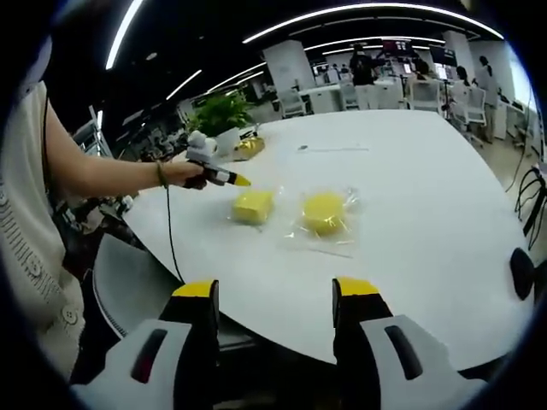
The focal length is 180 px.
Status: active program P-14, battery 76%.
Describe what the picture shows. A fisheye view of an office shows a white table with yellow items in clear plastic, a person holding a yellow-tipped device at the left, and an open gripper in the foreground.
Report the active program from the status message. The active program is P-14.
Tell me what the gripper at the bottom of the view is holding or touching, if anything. The gripper is open and isn't holding or touching anything.
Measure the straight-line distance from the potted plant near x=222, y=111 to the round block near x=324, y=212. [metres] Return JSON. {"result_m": 0.765}
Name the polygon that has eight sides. An octagon.
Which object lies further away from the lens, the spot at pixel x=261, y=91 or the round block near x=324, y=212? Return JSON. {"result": "spot at pixel x=261, y=91"}
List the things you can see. I can see a white table, two yellow items in clear plastic, a green plant, a person's arm holding a yellow-tipped device, a gripper, office chairs, people and ceiling lights.
